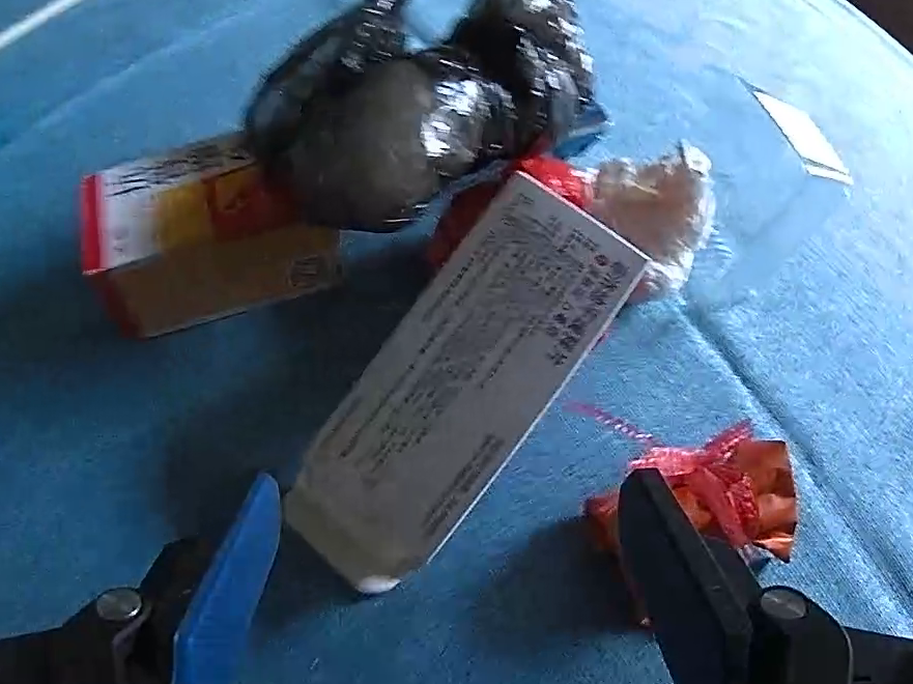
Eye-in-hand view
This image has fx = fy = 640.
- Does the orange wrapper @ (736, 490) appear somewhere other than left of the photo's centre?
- yes
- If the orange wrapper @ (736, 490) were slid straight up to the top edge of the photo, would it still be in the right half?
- yes
